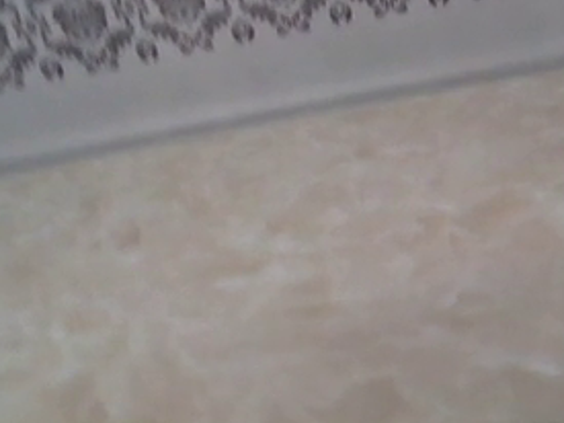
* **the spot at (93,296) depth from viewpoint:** 40.9 centimetres
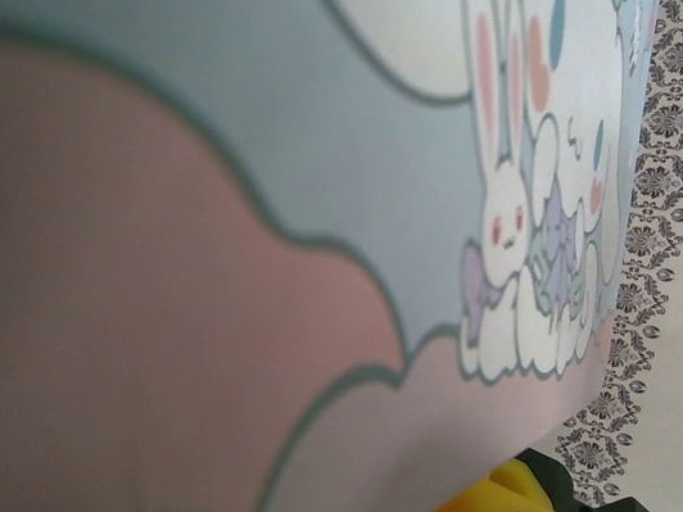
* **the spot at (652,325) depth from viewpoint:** 51.2 centimetres
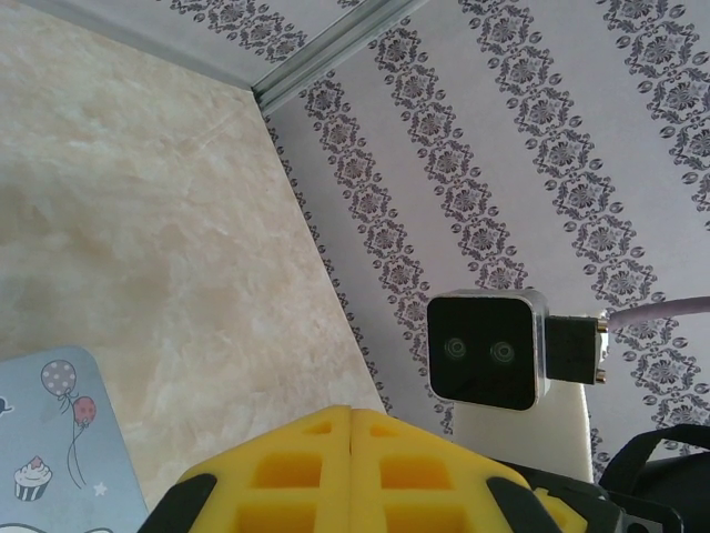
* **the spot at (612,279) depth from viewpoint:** 54.6 centimetres
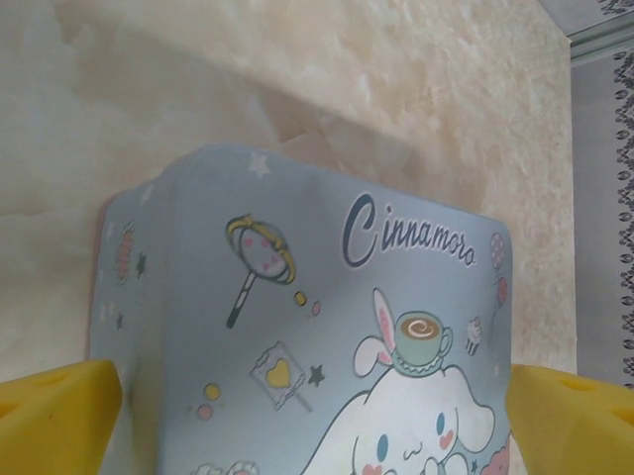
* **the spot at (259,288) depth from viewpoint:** 9.2 centimetres
